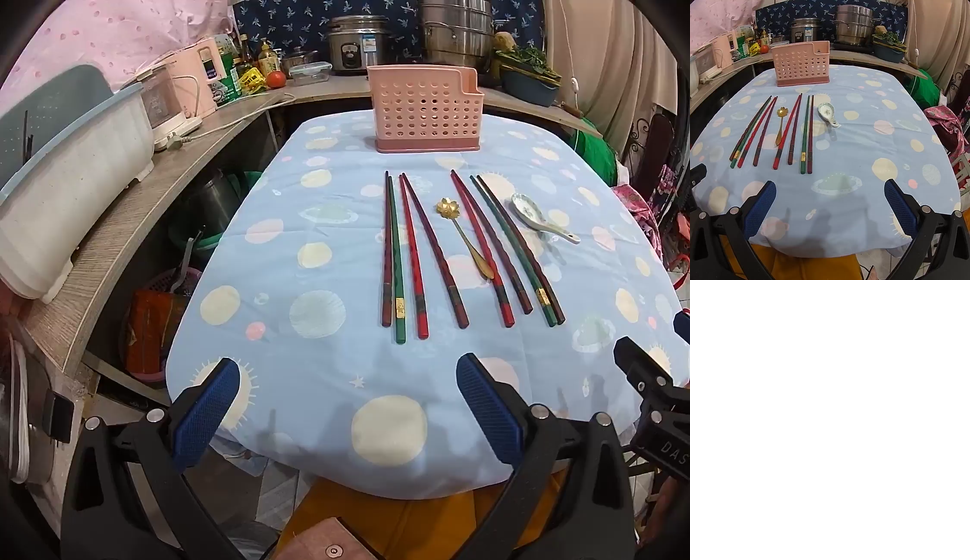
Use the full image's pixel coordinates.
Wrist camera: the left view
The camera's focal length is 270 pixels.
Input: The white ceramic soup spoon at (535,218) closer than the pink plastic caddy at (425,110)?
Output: Yes.
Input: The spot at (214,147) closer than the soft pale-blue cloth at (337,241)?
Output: No.
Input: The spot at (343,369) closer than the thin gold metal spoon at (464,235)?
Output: Yes.
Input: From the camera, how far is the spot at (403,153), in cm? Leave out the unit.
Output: 39.3
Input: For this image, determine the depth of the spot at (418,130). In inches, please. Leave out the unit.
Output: 14.5
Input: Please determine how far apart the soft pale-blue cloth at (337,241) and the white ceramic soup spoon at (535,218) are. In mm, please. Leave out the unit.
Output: 251
